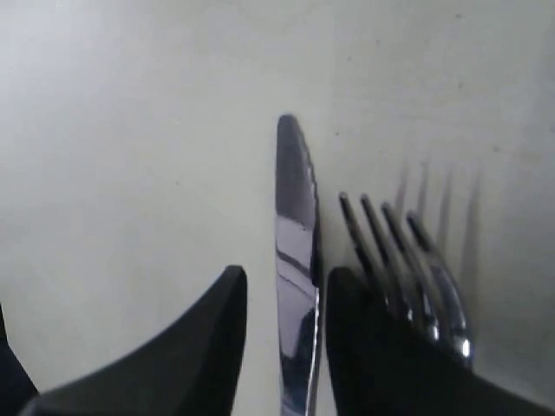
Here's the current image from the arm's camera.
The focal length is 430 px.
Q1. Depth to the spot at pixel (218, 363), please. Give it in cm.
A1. 7.4

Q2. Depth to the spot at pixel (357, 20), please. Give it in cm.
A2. 10.2

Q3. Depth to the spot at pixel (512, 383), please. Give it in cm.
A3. 9.3

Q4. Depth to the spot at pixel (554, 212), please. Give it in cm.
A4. 8.1

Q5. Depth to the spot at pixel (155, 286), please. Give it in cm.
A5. 20.6

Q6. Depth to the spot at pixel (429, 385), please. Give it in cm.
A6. 6.4

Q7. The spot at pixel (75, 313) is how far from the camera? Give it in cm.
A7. 30.2

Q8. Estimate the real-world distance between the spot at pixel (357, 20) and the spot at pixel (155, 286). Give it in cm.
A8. 15.6

